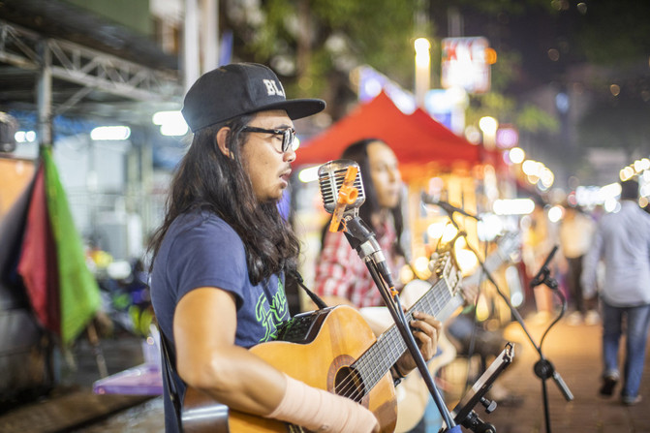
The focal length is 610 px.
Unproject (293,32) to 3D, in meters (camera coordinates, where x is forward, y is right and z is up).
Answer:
(17.92, -0.93, 5.37)

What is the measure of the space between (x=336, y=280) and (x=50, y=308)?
4932mm

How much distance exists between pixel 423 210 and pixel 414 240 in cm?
231

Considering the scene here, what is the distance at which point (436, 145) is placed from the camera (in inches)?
360

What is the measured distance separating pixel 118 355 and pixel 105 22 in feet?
17.4

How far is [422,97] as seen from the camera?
1631 cm

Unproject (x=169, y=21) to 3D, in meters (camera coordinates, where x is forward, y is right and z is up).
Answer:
(15.48, -3.93, 4.91)

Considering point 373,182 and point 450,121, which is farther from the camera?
point 450,121

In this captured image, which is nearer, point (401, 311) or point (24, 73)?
point (401, 311)

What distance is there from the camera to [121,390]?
434cm

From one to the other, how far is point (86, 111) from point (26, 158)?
7.10 metres

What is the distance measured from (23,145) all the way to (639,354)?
11.9m

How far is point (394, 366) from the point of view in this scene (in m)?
2.78

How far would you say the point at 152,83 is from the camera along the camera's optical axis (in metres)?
12.1

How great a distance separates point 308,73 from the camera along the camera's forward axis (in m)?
15.5

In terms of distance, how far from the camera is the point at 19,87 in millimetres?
11680

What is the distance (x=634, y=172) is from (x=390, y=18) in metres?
9.70

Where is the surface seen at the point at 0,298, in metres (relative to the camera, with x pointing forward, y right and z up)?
(7.02, -3.71, -0.94)

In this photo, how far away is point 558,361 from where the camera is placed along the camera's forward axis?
361 inches

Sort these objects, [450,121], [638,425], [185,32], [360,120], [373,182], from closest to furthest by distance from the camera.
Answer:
[373,182]
[638,425]
[185,32]
[360,120]
[450,121]

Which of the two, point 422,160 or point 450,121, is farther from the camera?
point 450,121

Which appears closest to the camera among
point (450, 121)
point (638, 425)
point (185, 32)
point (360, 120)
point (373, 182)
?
point (373, 182)

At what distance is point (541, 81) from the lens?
35938 millimetres
